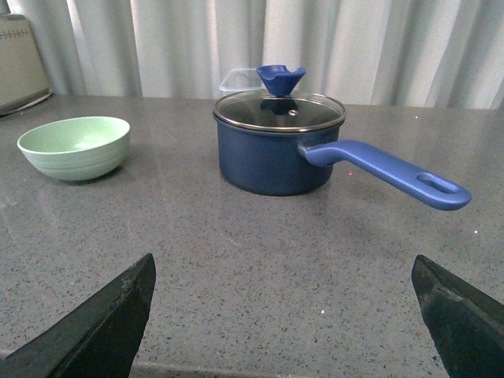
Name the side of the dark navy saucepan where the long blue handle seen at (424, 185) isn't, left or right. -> left
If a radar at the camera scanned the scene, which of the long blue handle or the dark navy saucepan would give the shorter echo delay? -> the long blue handle
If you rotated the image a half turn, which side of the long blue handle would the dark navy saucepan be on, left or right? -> right
